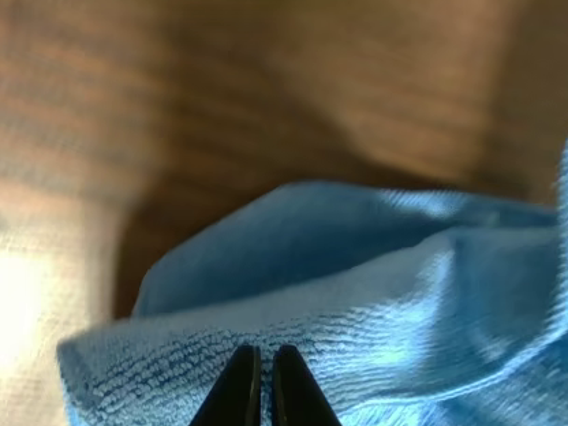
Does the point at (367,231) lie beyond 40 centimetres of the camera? No.
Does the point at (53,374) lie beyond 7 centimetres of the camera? Yes.
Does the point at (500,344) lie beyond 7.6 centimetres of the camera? Yes.
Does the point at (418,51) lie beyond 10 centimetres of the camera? Yes.
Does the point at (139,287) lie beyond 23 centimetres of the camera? No.
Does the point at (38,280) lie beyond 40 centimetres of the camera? No.
